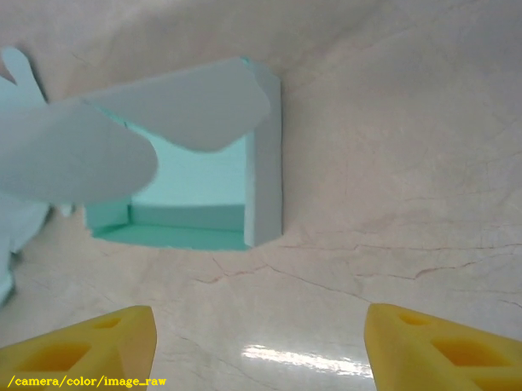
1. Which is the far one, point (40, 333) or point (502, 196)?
point (40, 333)
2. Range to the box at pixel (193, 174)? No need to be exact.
10 inches
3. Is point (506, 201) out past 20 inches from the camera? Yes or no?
no
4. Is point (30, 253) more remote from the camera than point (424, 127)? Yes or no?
yes
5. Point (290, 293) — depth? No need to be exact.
9 inches
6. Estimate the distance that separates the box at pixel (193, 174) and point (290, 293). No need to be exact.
4 inches
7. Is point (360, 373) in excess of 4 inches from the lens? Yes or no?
yes
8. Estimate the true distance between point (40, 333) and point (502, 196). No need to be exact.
18 inches
